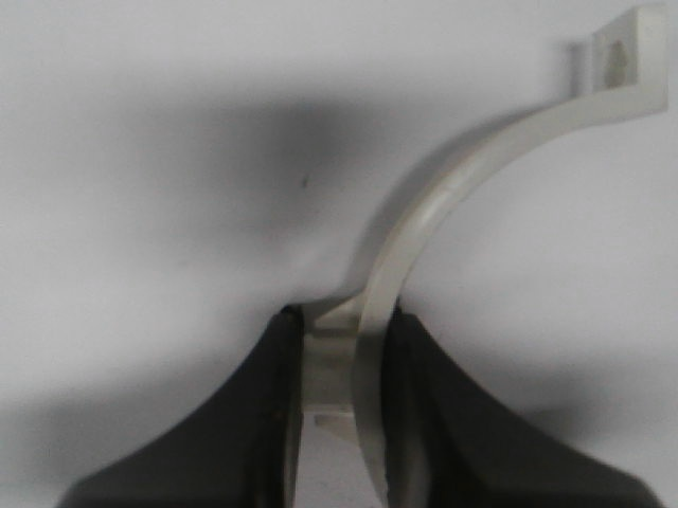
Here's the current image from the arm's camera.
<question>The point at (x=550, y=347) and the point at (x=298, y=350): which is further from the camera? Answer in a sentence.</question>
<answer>When the point at (x=550, y=347) and the point at (x=298, y=350) are compared by camera distance, the farther is the point at (x=550, y=347).</answer>
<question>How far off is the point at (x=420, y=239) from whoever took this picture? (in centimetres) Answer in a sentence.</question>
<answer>The camera sees the point at (x=420, y=239) at a depth of 11.5 cm.</answer>
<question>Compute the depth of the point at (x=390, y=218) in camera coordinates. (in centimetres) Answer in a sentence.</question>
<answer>The camera is separated from the point at (x=390, y=218) by 12.7 cm.</answer>
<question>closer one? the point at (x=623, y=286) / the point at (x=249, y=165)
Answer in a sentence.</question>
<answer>Depth-wise, of the point at (x=623, y=286) and the point at (x=249, y=165), the nearer is the point at (x=249, y=165).</answer>
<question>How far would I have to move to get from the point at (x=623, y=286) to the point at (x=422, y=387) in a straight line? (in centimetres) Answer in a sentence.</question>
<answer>A string stretched from the point at (x=623, y=286) to the point at (x=422, y=387) would measure 8.3 cm.</answer>
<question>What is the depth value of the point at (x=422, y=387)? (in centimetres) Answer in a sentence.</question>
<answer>Seen from the camera, the point at (x=422, y=387) lies at a depth of 8.7 cm.</answer>
